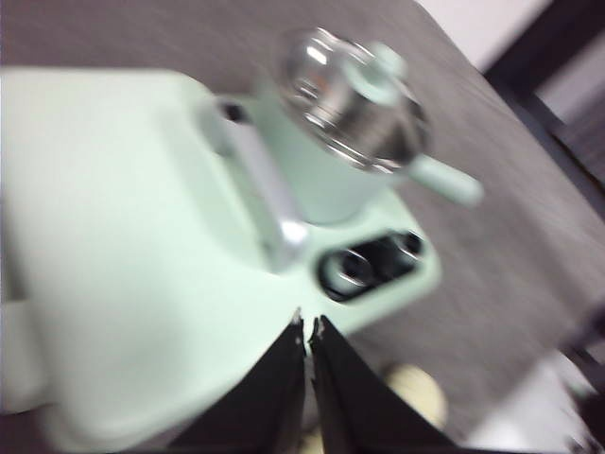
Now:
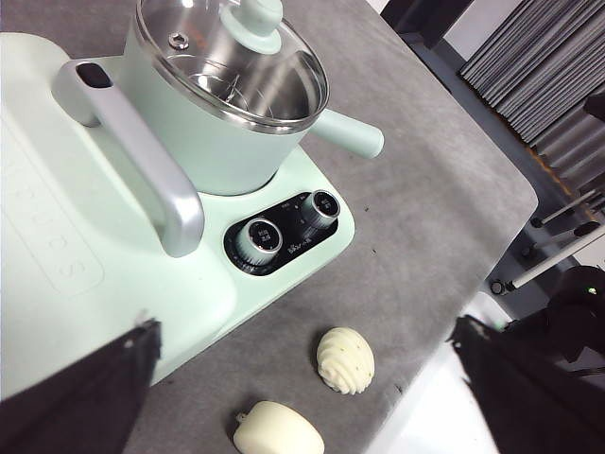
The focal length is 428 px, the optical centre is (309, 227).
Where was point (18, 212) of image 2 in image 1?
[159, 217]
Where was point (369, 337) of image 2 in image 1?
[439, 382]
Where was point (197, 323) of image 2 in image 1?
hidden
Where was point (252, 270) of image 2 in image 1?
[337, 296]
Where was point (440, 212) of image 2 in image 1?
[524, 268]
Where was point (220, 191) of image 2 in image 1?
[315, 220]
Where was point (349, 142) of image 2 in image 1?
[440, 188]
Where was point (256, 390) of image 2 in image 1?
hidden
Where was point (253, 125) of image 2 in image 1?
[356, 164]
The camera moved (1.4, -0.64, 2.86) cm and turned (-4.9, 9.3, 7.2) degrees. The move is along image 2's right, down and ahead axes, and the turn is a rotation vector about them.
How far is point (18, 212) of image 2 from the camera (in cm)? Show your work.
In image 1: (159, 217)
Lens distortion: small
Corrected for the turn = (159, 217) rotated by (4.9, -9.3, -7.2) degrees = (72, 203)
Shift in x = 72 - 18 = 54 px
Pixels from centre = 72 - 309 = -237 px
Depth = (focal length · move right - pixels from centre · move ahead) / shift = (428 · 1.4 - (-237) · 2.86) / 54 = (599.2 - (-677.82)) / 54 = 1277.02 / 54 = 23.6 cm
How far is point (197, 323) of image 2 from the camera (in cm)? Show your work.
In image 1: hidden, so can't triangulate
Depth ≈ 25.4 cm
